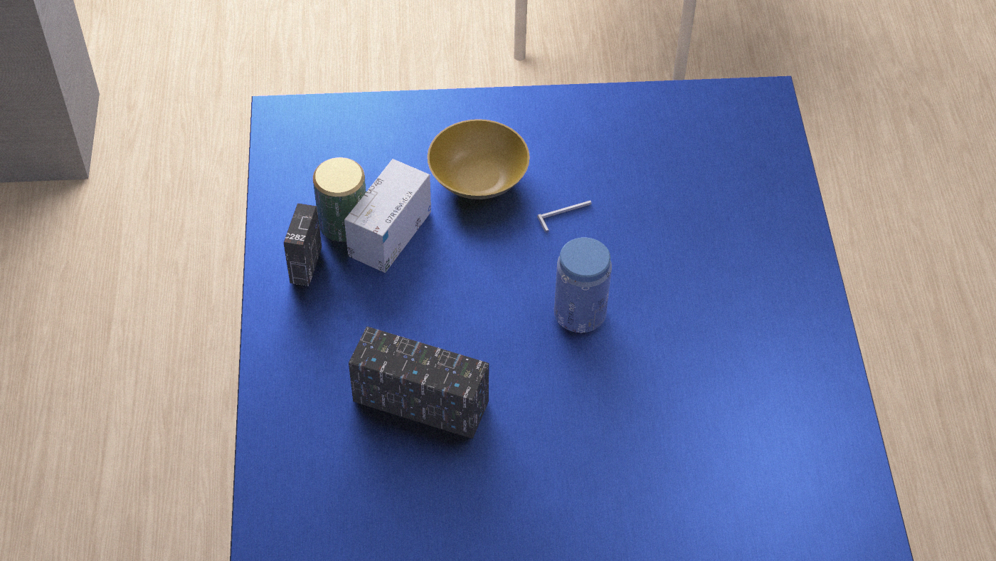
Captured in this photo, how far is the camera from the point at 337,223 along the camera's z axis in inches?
86.45

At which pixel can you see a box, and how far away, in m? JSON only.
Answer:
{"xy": [419, 381], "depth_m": 1.973}

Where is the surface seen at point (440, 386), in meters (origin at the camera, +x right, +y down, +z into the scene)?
(-0.074, 0.138, 1.968)

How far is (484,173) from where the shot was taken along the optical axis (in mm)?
2312

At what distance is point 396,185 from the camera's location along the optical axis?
2.189m

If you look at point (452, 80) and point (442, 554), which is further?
point (452, 80)

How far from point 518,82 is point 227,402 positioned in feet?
3.494

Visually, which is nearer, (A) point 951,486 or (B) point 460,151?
(B) point 460,151

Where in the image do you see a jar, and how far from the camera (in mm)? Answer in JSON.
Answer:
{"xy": [583, 285], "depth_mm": 2048}

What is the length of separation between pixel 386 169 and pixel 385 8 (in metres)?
1.588

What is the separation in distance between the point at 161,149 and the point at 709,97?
58.40 inches

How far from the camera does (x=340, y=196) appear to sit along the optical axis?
84.55 inches

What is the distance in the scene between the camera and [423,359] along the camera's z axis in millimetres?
1994

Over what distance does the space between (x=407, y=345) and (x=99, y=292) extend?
137.0cm

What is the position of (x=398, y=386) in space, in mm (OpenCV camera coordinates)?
(-131, 138, 1993)

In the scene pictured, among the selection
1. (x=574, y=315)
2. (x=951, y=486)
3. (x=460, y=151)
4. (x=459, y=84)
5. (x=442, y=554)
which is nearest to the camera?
(x=442, y=554)

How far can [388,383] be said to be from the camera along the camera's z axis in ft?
6.550

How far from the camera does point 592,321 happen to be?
2117mm

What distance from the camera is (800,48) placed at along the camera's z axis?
3.640 metres
